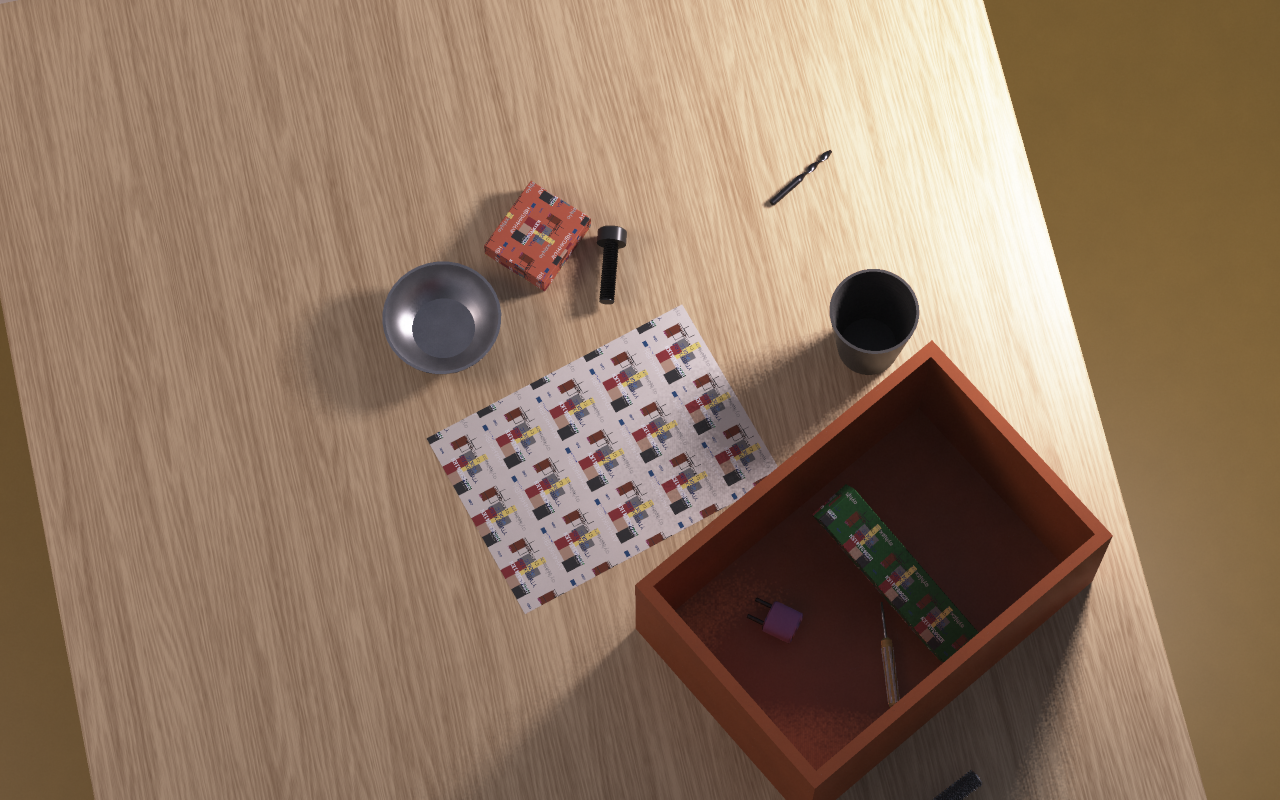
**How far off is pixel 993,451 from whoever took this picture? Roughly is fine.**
about 3.7 m

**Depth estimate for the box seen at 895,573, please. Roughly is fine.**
about 3.6 m

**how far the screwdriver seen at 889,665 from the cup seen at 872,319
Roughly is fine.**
about 0.4 m

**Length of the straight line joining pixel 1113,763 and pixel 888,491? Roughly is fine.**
about 0.4 m

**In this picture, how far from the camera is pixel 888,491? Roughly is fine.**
about 3.7 m

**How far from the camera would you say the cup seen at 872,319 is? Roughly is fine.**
about 3.8 m

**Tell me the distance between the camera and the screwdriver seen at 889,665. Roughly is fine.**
about 3.7 m

